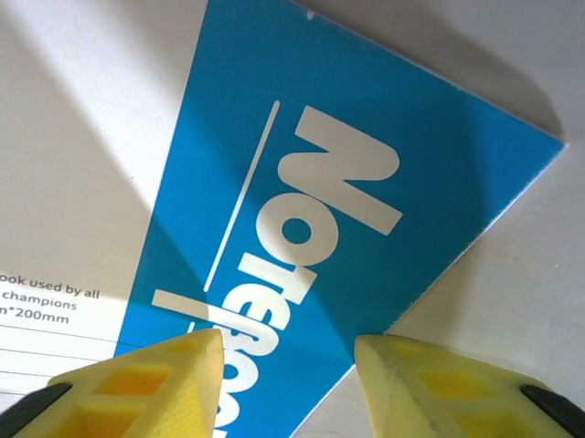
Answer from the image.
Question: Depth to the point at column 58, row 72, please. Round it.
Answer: 7cm

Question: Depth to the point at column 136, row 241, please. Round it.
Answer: 9cm

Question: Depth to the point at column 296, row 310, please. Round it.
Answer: 9cm

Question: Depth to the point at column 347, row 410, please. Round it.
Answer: 10cm

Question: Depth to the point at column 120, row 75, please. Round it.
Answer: 7cm

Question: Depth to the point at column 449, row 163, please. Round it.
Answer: 6cm

